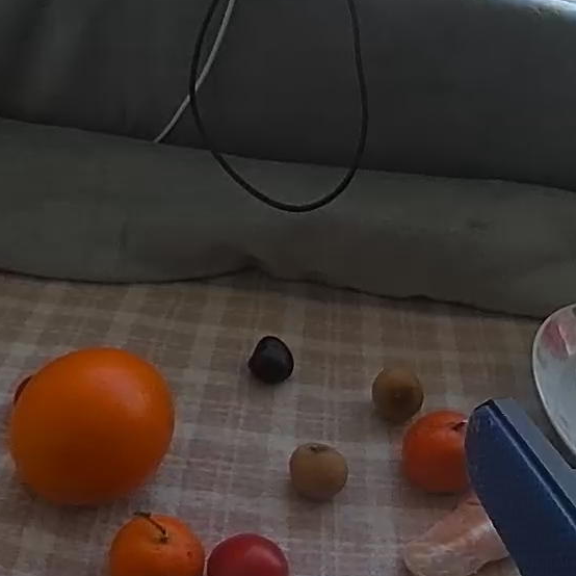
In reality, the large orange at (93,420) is 2.6 inches wide.
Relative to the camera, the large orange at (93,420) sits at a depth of 9.3 inches.
